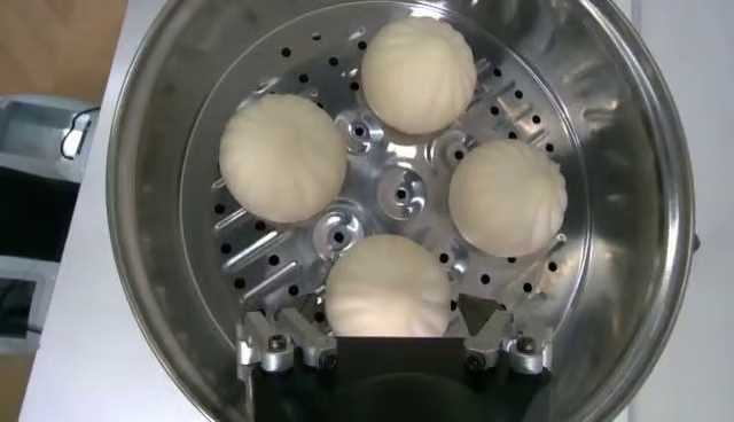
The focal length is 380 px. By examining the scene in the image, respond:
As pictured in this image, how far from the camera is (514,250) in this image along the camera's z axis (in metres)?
0.23

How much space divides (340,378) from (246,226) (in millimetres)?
131

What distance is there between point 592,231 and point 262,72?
0.810 ft

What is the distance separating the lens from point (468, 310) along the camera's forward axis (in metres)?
0.20

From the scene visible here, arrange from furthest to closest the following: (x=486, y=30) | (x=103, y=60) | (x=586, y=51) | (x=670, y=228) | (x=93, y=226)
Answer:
(x=103, y=60), (x=93, y=226), (x=486, y=30), (x=586, y=51), (x=670, y=228)

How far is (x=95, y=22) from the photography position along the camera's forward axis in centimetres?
111.9

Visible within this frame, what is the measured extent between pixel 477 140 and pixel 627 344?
0.15m

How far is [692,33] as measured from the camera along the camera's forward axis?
39.9 cm

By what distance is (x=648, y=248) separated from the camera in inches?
7.78

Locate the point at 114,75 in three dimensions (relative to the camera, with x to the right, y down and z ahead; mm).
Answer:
(-269, -144, 390)

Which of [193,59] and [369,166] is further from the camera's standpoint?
[369,166]

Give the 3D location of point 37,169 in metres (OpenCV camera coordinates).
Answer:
(-0.703, -0.091, 0.783)

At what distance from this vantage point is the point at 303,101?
217mm

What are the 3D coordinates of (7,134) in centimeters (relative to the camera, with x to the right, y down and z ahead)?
(-84.9, -18.2, 87.1)

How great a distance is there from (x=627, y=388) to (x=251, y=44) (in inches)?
11.28

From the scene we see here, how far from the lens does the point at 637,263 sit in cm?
20.1

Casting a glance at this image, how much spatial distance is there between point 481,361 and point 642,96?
173 millimetres

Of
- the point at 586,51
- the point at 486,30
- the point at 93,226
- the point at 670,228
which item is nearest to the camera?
the point at 670,228

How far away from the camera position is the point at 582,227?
257mm

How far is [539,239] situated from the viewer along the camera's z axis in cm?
22.0

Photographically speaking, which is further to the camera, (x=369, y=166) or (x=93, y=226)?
(x=93, y=226)

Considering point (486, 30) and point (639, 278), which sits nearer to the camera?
point (639, 278)

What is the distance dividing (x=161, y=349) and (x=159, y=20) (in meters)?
0.15
